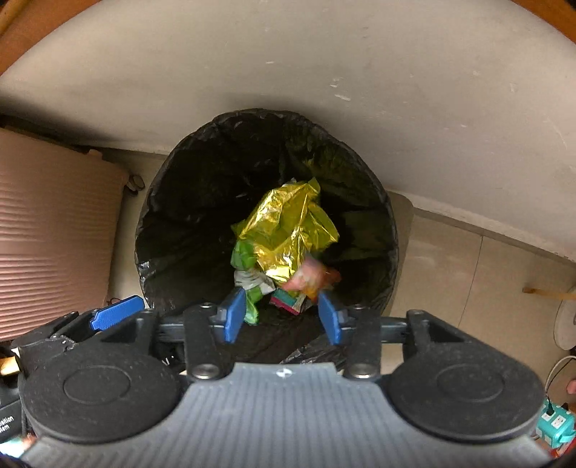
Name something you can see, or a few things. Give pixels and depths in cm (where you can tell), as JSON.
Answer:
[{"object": "crumpled gold foil wrapper", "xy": [288, 227]}, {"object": "power strip", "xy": [554, 421]}, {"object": "pink ribbed suitcase", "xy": [54, 234], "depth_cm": 46.7}, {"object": "black liner", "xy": [180, 202], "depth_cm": 31.0}]

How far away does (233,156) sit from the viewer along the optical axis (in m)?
0.314

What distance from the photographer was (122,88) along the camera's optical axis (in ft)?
0.876

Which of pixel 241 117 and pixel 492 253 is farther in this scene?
pixel 492 253

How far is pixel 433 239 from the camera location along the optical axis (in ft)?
1.867

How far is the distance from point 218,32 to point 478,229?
670mm

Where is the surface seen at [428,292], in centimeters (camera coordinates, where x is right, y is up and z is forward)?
(34.9, -15.2, 57.7)

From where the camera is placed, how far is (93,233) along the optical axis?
59.7 centimetres

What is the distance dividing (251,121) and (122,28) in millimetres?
165

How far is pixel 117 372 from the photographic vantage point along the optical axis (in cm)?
4.8

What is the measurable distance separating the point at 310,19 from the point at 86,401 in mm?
195

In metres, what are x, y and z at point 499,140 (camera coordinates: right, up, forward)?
(0.198, 0.083, 0.178)

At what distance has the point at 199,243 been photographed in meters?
0.366

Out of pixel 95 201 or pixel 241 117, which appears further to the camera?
pixel 95 201

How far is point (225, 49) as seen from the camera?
0.572ft

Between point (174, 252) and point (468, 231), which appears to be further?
point (468, 231)

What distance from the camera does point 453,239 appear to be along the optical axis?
0.560m

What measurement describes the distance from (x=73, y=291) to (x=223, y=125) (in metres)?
0.653
